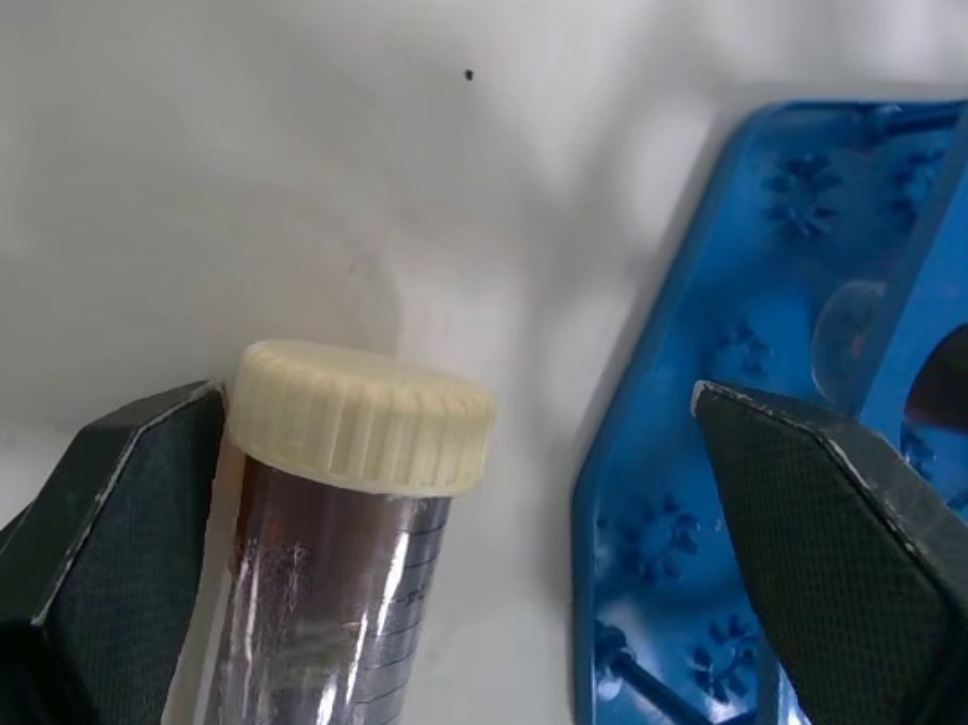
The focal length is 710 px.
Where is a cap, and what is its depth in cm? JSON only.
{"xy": [363, 415], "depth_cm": 8.5}
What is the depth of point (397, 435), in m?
0.086
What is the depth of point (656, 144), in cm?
12.7
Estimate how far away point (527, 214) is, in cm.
11.9
